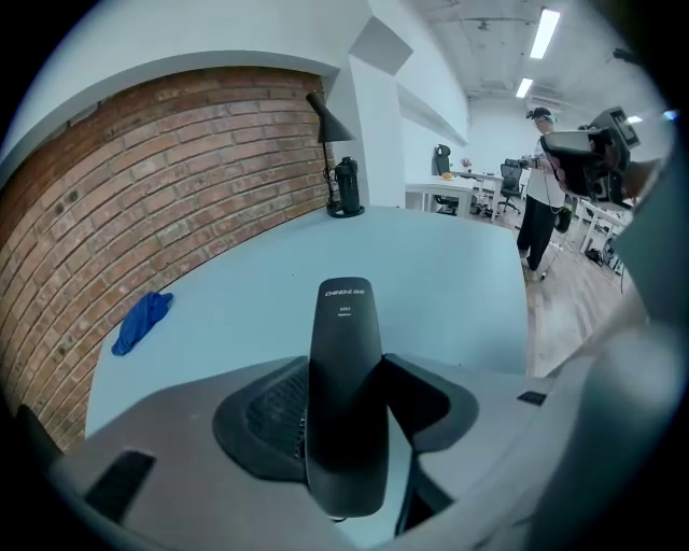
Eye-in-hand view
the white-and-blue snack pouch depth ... no white-and-blue snack pouch in view
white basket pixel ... can't see any white basket
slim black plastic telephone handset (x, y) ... (345, 324)
